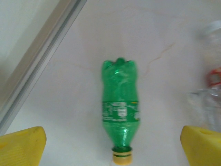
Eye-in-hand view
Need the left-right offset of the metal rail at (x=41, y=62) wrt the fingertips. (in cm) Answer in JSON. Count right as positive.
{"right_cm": -14.0}
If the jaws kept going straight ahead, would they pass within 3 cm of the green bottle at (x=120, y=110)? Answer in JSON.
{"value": false}
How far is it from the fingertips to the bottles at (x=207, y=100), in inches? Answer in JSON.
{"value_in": 9.0}
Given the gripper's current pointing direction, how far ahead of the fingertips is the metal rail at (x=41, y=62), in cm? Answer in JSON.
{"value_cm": 18.9}
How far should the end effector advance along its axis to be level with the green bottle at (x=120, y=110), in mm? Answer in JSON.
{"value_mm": 91}
